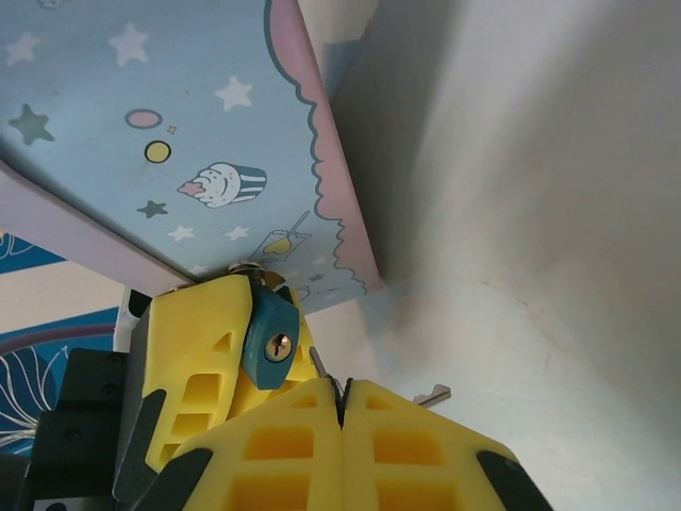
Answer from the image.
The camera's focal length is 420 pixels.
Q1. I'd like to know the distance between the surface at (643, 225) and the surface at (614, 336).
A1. That's roughly 2.5 cm.

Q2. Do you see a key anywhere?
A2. Yes

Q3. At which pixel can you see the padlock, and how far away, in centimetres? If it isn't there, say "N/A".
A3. (272, 340), 12.3 cm

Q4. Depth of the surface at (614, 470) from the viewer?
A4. The camera is 9.2 cm from the surface at (614, 470).

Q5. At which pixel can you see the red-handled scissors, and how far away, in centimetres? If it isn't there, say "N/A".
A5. N/A

